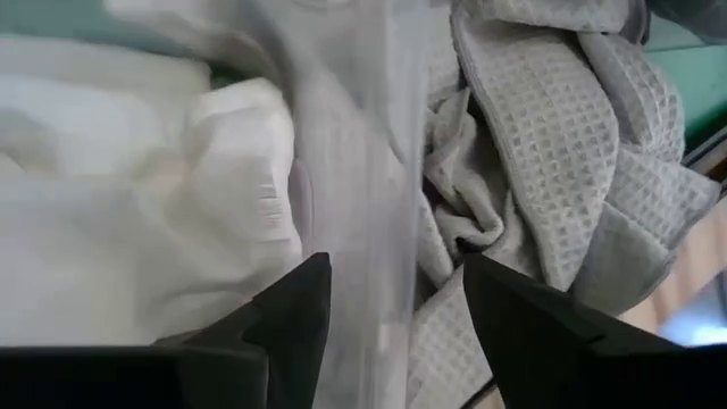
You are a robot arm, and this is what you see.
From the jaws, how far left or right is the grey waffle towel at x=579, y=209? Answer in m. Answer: 0.105 m to the right.
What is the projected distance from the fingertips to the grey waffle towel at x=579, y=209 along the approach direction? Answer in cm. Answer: Around 8.9 cm.
